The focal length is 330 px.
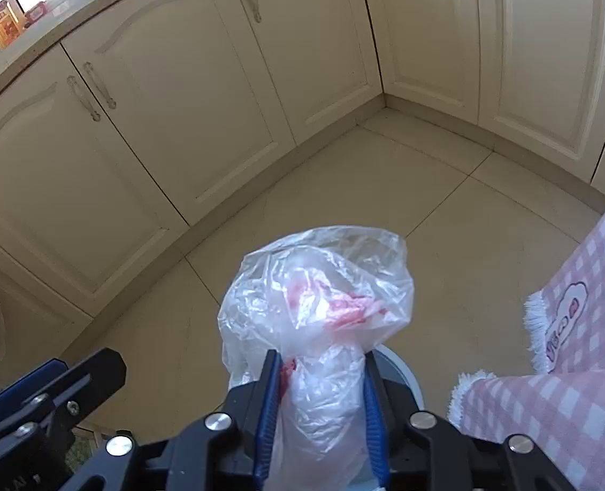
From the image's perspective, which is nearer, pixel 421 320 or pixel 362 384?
pixel 362 384

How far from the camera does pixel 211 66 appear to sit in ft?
2.349

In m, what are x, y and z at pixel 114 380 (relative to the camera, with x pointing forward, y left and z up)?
(0.111, 0.078, -0.053)

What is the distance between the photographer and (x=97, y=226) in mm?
741

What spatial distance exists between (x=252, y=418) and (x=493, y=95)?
1.005m

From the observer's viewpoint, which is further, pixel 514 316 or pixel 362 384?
pixel 514 316

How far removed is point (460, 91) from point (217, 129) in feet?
2.369

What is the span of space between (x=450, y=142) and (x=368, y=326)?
1.046 metres

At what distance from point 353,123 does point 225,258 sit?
0.657 meters

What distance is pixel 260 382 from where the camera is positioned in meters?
0.092

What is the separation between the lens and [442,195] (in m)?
0.850

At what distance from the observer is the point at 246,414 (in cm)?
7.8

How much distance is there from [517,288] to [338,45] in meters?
0.857

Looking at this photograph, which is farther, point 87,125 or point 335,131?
point 335,131

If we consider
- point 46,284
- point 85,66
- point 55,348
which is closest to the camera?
point 85,66

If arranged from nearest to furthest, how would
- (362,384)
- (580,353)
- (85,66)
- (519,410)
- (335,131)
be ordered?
(362,384)
(519,410)
(580,353)
(85,66)
(335,131)

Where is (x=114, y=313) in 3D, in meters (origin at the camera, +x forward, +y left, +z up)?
(0.898, 0.591, -0.198)

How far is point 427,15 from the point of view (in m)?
0.732

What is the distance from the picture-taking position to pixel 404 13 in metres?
0.786

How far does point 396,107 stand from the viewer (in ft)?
3.726

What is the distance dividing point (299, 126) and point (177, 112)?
0.402 m

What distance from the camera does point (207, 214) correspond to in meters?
0.957

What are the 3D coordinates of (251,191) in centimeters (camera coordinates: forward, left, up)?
(101.7, 16.0, 16.9)
